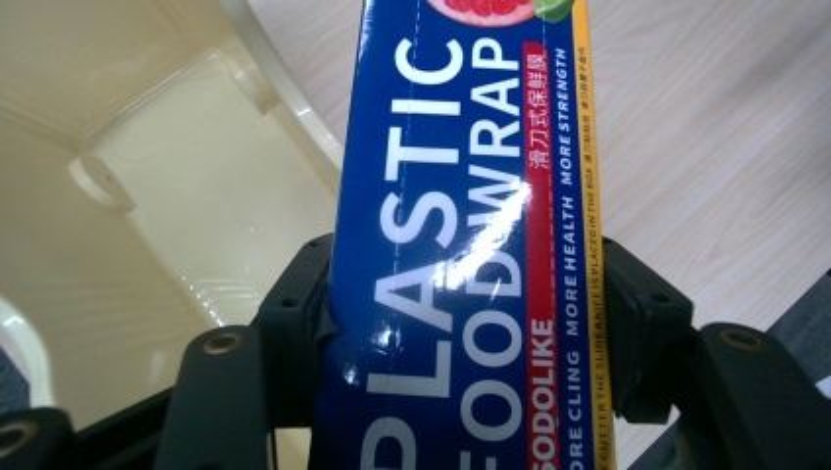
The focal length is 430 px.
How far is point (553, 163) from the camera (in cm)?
8.8
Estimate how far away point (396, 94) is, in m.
0.09
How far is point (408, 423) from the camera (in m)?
0.07
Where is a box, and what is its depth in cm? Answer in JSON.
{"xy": [465, 386], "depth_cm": 7.4}
